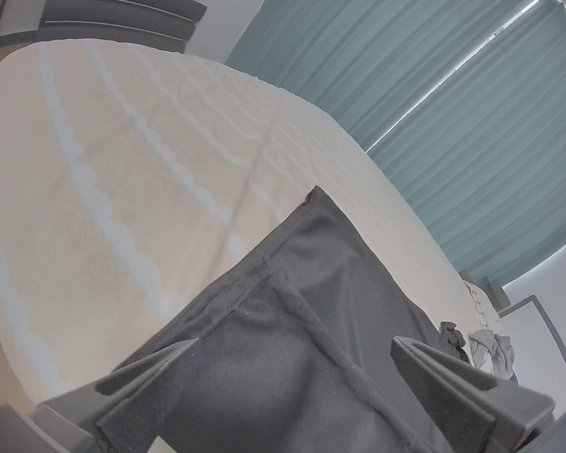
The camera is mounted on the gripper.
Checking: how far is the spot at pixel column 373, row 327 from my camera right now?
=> 21.2 cm.
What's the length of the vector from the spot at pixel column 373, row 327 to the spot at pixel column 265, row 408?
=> Around 16.4 cm, point to point.
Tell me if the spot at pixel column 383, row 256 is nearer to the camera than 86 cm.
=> Yes.
